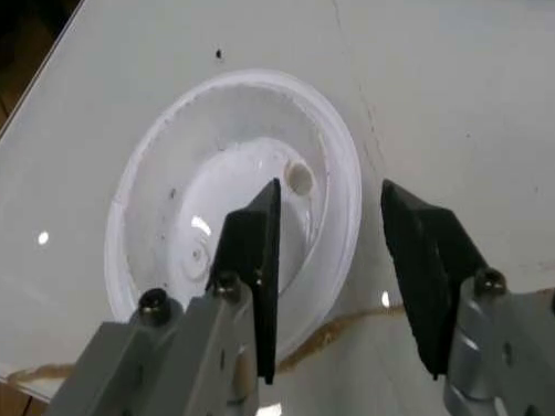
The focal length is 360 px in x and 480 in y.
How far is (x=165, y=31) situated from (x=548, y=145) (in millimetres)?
184

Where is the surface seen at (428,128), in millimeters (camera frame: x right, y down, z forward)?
(59, -24, 136)

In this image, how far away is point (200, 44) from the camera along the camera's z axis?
185 mm

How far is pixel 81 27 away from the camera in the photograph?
0.707 ft

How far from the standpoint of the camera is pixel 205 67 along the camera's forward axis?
0.177 meters

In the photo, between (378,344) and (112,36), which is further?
(112,36)

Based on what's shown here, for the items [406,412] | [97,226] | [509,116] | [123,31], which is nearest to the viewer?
[406,412]

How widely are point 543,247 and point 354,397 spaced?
71mm

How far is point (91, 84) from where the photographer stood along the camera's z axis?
0.193 m

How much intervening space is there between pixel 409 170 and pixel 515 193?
0.036 meters

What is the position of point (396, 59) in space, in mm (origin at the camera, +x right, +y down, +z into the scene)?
(52, -49, 152)

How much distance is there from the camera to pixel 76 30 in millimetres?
215

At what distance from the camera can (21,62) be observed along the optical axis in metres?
1.577

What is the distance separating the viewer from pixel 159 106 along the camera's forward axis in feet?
0.573

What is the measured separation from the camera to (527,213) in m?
0.115

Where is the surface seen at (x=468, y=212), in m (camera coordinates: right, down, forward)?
(0.066, 0.001, 0.120)

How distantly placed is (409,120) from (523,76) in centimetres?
4.7

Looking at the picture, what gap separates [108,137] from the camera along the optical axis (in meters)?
0.174

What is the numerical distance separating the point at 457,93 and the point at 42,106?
0.206 meters

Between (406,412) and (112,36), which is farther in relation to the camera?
(112,36)

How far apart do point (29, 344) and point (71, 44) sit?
0.134 meters

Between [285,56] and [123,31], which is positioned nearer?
[285,56]

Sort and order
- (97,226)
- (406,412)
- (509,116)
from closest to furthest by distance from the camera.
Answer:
(406,412), (509,116), (97,226)
